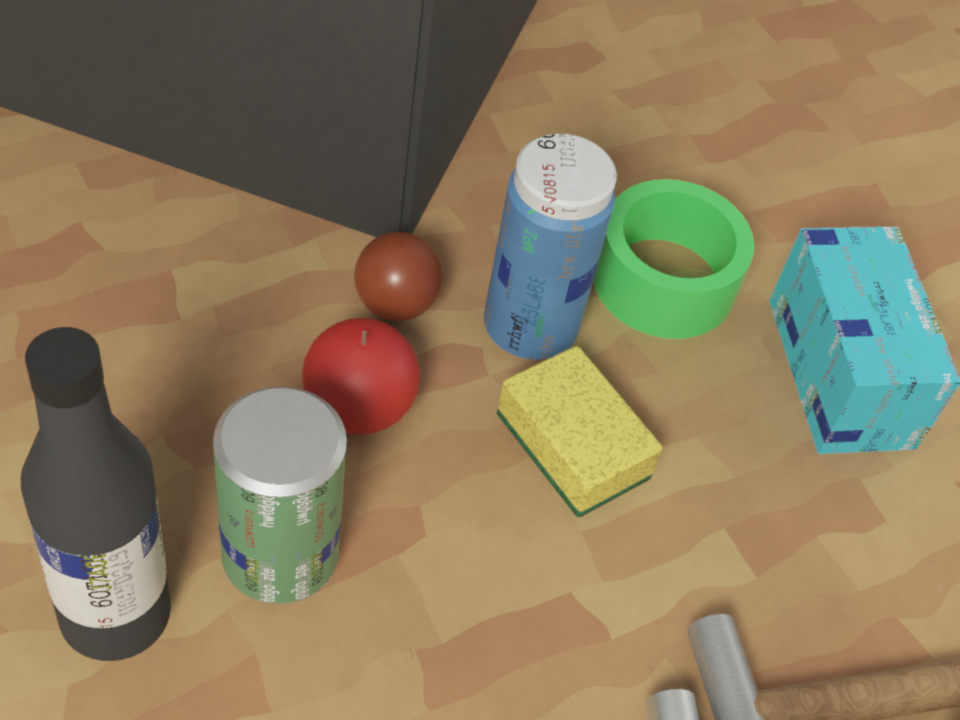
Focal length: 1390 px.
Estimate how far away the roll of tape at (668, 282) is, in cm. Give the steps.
Physical size ≈ 10.8 cm
Opposite edges: (654, 335), (695, 185)
Size in the image = √((695 − 654)² + (335 − 185)²) = 156 px
Depth = focal length × physical size / size in the image = 1390 × 10.8 / 156 = 96.2 cm
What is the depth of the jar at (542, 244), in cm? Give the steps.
Physical size ≈ 6.1 cm
Opposite edges: (499, 233), (598, 260)
Size in the image = √((598 − 499)² + (260 − 233)²) = 103 px
Depth = focal length × physical size / size in the image = 1390 × 6.1 / 103 = 82.3 cm
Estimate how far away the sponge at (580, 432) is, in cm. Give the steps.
Physical size ≈ 9.4 cm
Opposite edges: (530, 367), (626, 491)
Size in the image = √((626 − 530)² + (491 − 367)²) = 157 px
Depth = focal length × physical size / size in the image = 1390 × 9.4 / 157 = 83.2 cm
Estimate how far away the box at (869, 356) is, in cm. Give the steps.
Physical size ≈ 14.7 cm
Opposite edges: (828, 228), (899, 449)
Size in the image = √((899 − 828)² + (449 − 228)²) = 232 px
Depth = focal length × physical size / size in the image = 1390 × 14.7 / 232 = 88.1 cm
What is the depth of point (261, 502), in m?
0.68
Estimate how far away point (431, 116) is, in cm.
87.9
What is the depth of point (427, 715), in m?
0.74
